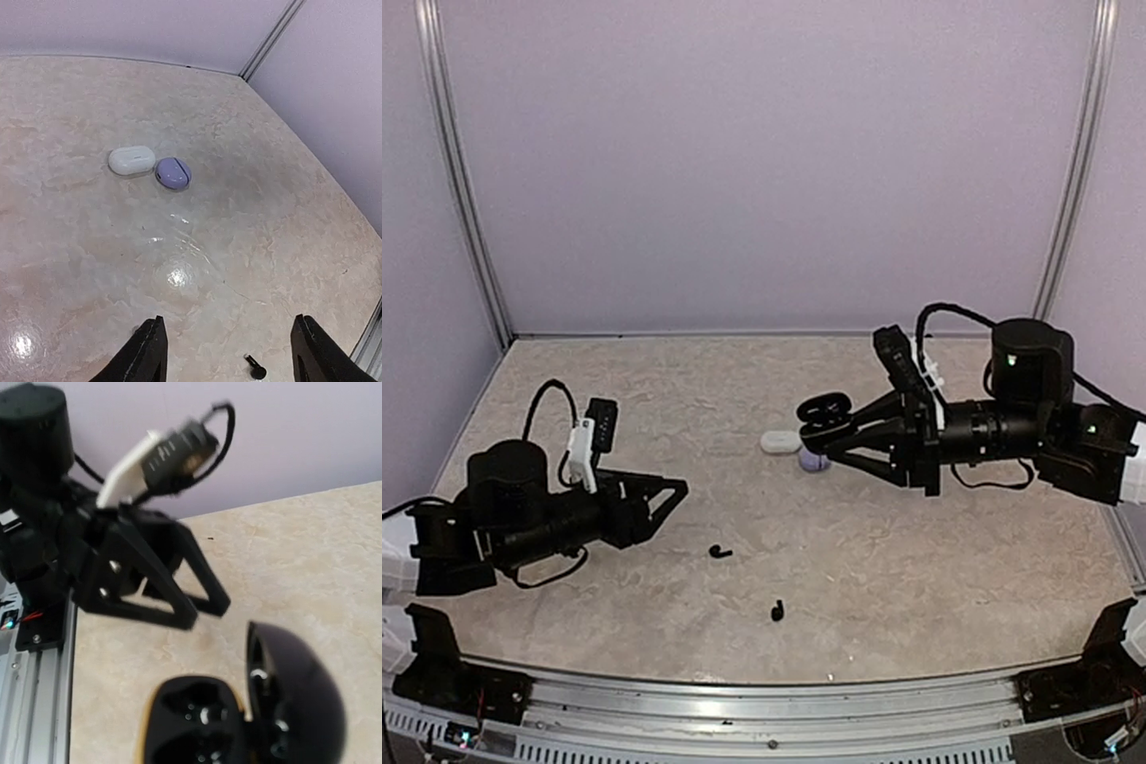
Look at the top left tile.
Based on this wrist cam shot, is the closed lavender case at (172, 171) left of where the TCP is now? True or false? -> true
Based on this wrist cam shot, is the closed white case at (131, 159) left of where the TCP is now? True or false? -> true
How far past the fingertips, in the pointing direction, is the closed white case at (131, 159)? -> approximately 10.4 inches
Give the along-axis distance from the fingertip plane to the closed lavender case at (172, 171). -> approximately 11.1 inches
